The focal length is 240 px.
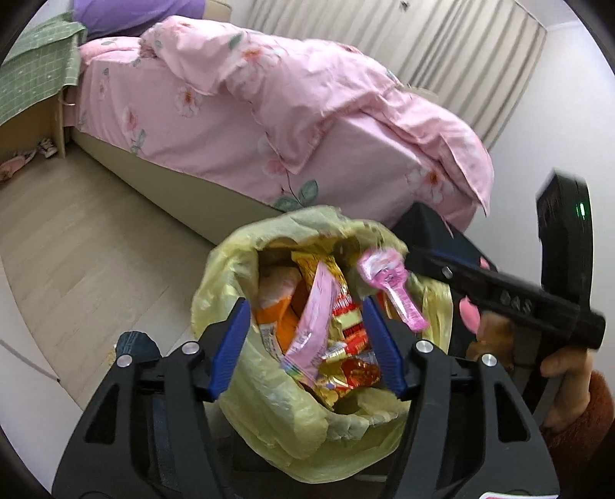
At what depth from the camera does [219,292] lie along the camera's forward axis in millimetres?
154

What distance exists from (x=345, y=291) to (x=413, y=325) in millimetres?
76

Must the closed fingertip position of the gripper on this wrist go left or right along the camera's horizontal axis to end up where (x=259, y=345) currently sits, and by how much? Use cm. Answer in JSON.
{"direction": "left", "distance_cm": 2.7}

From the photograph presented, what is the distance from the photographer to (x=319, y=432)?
108 mm

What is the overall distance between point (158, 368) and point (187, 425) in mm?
33

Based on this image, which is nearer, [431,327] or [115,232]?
[431,327]

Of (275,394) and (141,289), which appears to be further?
(141,289)

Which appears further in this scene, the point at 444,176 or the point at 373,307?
the point at 444,176

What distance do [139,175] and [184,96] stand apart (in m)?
0.402

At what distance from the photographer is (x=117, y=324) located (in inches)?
19.21

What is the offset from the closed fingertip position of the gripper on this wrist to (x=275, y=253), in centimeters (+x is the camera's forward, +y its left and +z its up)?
(8.5, 2.7, 2.7)

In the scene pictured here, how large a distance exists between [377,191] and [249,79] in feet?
1.096

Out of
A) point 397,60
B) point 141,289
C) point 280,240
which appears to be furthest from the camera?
point 397,60

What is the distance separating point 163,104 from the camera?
0.493 meters

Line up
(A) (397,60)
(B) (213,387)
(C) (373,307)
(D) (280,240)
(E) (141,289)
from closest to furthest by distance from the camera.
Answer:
(B) (213,387) < (C) (373,307) < (D) (280,240) < (E) (141,289) < (A) (397,60)

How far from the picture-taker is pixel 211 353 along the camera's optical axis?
7.4 cm

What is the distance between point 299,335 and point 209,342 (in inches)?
3.77

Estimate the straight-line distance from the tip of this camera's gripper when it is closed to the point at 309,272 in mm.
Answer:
86

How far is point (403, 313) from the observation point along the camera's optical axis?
18.2 centimetres

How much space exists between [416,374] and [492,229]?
1.732 meters

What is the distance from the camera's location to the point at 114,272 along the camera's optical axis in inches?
22.64

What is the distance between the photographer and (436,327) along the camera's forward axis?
0.191m

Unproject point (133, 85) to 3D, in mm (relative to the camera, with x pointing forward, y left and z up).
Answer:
(478, 557, 520)

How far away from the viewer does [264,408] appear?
118 mm

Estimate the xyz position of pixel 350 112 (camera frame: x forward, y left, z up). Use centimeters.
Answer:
(41.7, -9.3, 26.9)

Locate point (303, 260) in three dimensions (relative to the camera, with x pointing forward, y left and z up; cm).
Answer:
(22.1, 0.1, -1.4)

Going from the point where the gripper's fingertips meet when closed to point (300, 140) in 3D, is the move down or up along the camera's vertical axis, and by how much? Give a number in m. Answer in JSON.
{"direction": "up", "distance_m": 0.233}
